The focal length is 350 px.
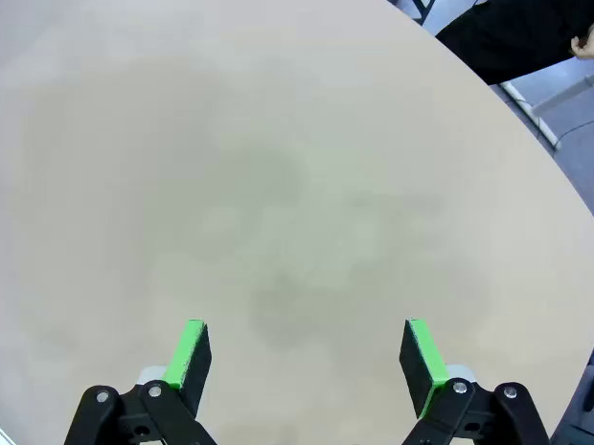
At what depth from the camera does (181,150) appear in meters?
0.258

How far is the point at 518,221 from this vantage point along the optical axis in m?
0.305

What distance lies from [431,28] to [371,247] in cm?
156.6

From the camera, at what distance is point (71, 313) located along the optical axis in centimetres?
22.5

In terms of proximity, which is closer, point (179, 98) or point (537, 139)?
point (179, 98)

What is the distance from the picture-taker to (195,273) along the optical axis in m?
0.247

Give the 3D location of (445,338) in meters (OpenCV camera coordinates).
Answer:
(0.129, 0.100, 0.272)

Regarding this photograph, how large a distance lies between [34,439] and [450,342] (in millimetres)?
386

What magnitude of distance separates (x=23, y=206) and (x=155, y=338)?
0.160 m

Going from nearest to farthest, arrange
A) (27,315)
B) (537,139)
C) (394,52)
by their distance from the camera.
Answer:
(27,315) → (394,52) → (537,139)

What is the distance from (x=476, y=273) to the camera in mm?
287

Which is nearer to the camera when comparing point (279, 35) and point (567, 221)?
point (279, 35)

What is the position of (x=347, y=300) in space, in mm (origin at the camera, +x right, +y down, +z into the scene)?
(39, 61, 263)

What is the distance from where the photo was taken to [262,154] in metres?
0.268

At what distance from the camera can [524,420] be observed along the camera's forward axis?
0.244ft

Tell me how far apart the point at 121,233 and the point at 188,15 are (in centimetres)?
20.8

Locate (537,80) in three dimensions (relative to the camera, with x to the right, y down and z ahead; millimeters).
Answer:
(1297, -771, 1446)

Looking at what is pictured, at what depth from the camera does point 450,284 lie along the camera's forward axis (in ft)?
0.920

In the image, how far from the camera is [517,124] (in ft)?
1.069

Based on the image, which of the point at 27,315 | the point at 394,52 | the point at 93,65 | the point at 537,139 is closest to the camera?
the point at 27,315

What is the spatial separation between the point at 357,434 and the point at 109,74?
14.77 inches

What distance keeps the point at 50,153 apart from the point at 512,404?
0.337 metres

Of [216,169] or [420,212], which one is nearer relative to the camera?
[216,169]
